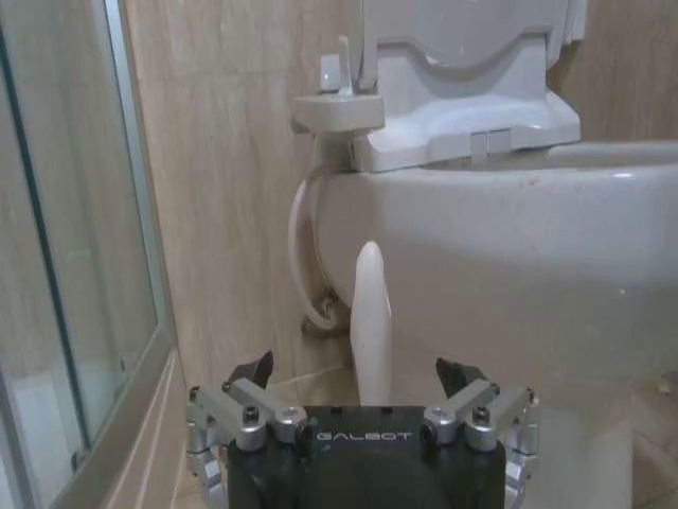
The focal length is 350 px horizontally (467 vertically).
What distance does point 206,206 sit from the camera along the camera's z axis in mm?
767

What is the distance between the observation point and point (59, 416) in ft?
1.23

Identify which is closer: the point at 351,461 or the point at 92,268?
the point at 351,461

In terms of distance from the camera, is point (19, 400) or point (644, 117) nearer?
point (19, 400)

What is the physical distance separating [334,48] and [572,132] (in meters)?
0.52

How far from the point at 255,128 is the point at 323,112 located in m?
0.45

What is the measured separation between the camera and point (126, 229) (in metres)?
0.65

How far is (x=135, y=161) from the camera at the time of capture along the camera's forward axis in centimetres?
69.3

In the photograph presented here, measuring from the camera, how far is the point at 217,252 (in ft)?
2.56

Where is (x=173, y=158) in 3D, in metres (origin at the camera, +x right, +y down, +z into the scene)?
(-0.365, -0.164, 0.744)

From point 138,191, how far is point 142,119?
0.387ft

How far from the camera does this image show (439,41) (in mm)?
523

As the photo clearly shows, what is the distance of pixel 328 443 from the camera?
0.12 m

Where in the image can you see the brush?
(370, 319)

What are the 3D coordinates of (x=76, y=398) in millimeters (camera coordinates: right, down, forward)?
(-310, 122, 400)

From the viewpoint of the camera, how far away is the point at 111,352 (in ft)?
1.72

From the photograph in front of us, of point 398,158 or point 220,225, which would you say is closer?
point 398,158

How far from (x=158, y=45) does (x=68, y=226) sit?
42.0 cm
